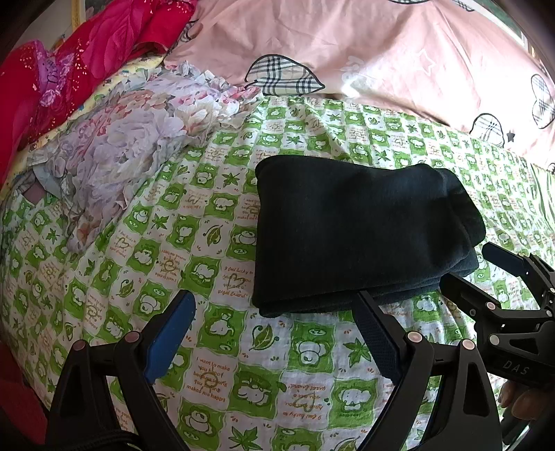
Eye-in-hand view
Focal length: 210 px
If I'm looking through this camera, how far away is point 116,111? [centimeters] 26.1 centimeters
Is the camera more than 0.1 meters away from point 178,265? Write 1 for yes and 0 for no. 1
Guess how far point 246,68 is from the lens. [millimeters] 379 millimeters
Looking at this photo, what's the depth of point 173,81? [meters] 0.335 meters
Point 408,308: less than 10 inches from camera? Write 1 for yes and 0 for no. 1
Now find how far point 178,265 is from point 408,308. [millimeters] 248 millimeters
